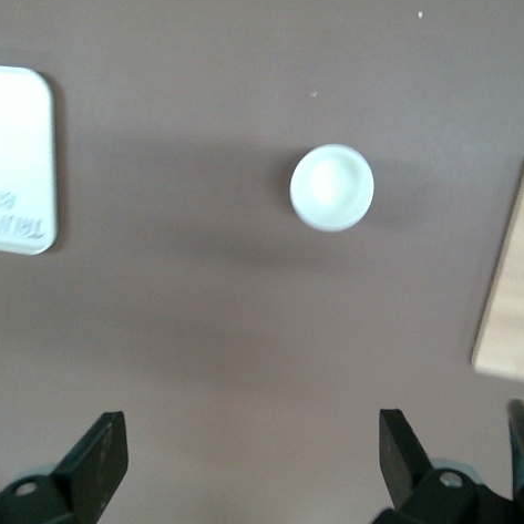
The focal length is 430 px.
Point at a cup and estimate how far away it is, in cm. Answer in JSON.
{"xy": [332, 186], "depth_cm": 41.1}
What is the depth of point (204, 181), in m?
0.495
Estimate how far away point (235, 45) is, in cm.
45.5
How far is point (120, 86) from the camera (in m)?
0.485
